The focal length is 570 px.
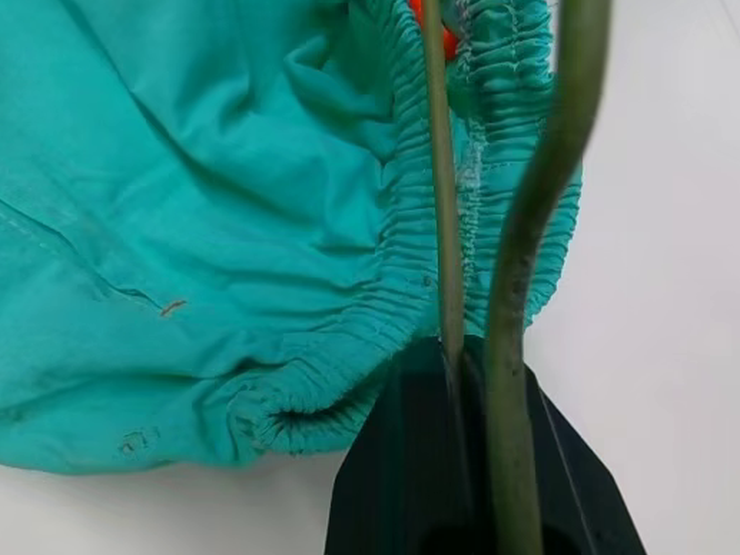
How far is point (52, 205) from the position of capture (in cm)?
12.7

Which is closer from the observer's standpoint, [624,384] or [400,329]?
[400,329]

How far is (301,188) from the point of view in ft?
0.410

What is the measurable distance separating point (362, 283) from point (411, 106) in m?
0.037

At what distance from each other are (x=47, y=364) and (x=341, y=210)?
6.5 centimetres

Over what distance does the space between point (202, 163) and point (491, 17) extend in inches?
2.70

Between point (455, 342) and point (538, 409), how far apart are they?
0.020 meters

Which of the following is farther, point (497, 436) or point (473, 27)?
point (473, 27)

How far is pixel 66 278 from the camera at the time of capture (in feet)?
0.394

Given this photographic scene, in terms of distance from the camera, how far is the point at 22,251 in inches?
4.81

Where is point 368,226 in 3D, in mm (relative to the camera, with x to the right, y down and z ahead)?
(0, -11, 122)

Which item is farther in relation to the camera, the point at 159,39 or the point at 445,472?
the point at 159,39

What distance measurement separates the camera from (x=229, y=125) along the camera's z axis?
131 millimetres

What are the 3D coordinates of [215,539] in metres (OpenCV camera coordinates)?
(-0.037, 0.062, 0.132)

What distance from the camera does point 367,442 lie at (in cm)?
6.7

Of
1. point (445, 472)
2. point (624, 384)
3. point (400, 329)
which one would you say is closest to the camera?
point (445, 472)

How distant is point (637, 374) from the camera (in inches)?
8.29

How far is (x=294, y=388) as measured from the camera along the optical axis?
97mm

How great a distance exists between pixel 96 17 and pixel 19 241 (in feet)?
0.181

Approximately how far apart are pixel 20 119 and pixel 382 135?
8.3cm

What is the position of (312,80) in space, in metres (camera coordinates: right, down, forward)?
(-0.013, -0.045, 0.133)

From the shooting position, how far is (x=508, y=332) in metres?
0.067

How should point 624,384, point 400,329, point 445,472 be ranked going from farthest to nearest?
point 624,384 → point 400,329 → point 445,472
